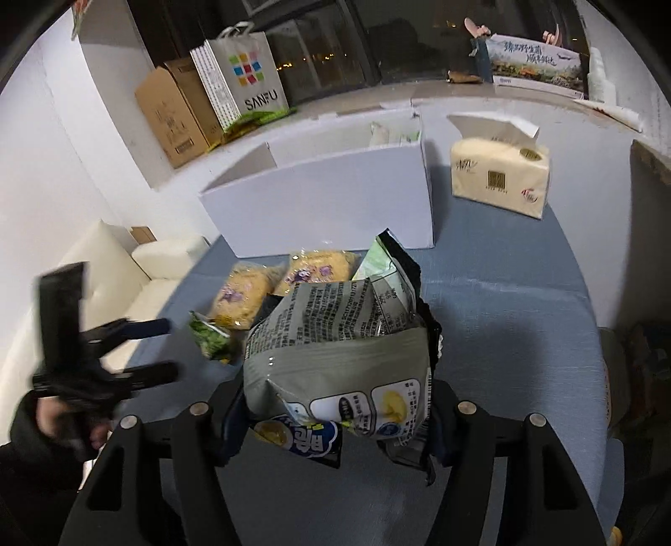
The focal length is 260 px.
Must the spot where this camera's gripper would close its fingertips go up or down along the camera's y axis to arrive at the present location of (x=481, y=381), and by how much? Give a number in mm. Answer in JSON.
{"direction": "down", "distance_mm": 30}

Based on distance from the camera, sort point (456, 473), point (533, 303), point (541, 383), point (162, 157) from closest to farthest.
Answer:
point (456, 473) → point (541, 383) → point (533, 303) → point (162, 157)

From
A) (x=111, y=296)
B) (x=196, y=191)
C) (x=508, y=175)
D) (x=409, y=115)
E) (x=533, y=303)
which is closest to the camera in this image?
(x=533, y=303)

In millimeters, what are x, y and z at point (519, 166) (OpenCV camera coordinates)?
(214, -140, 209)

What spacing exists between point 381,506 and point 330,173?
274 millimetres

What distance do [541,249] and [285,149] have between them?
0.431 m

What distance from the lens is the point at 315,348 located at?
0.265 ft

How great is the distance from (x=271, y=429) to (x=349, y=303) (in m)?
0.055

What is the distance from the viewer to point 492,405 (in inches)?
5.58

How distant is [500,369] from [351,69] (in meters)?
1.032

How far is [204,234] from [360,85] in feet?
2.621

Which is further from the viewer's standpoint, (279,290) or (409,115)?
(409,115)

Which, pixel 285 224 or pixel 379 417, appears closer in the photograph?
pixel 379 417

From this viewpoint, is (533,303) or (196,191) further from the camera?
(196,191)

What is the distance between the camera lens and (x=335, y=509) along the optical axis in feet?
0.419

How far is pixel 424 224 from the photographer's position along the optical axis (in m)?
0.241

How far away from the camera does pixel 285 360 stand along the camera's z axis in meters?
0.079

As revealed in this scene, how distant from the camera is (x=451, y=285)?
0.730 ft

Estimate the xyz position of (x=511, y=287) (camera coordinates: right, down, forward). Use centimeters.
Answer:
(16.8, -0.3, 19.7)

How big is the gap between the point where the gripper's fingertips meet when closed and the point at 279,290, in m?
0.155

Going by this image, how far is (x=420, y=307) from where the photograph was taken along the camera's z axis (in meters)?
0.094

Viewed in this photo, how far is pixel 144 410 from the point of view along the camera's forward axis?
22.8 cm

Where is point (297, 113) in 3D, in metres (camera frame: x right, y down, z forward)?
(-0.090, -0.481, 0.578)

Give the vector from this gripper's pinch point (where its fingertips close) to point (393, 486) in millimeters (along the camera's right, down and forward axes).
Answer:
(40, 92, 0)

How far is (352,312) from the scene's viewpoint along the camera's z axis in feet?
0.293

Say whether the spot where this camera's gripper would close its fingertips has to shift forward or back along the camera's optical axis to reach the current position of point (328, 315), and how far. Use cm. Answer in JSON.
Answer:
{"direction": "back", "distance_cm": 4.1}

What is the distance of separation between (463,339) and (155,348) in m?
0.374
